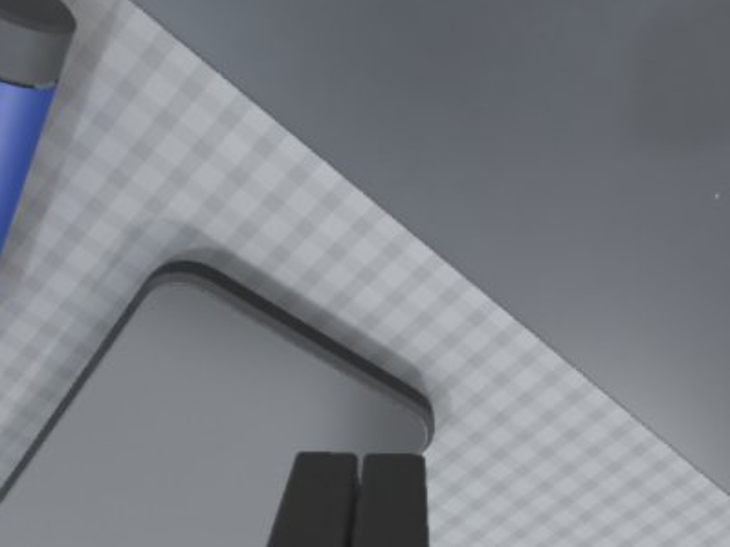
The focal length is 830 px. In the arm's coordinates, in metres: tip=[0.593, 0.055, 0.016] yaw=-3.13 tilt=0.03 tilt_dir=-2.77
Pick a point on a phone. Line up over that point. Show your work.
Phone: at (162, 491)
Going straight down, the gripper lands at: (387, 231)
Gap right in the picture ≈ -0.055 m
Gap up in the picture ≈ -0.066 m
Picture right, in the arm's axes = (cos(yaw), sin(yaw)) = (cos(-3.13), sin(-3.13)) = (-1.000, -0.012)
Picture up, in the arm's axes = (-sin(yaw), cos(yaw)) = (0.012, -1.000)
Move = gap right * picture right + gap up * picture up = -0.055 * (-1.000, -0.012) + (-0.066) * (0.012, -1.000) = (0.054, 0.067) m
Goal = tip + move = (0.593, 0.055) + (0.054, 0.067) = (0.647, 0.122) m
Distance to move = sqrt(0.054^2 + 0.067^2) = 0.086 m
Lined up already (within 0.02 m)? 0.086 >= 0.02, so no
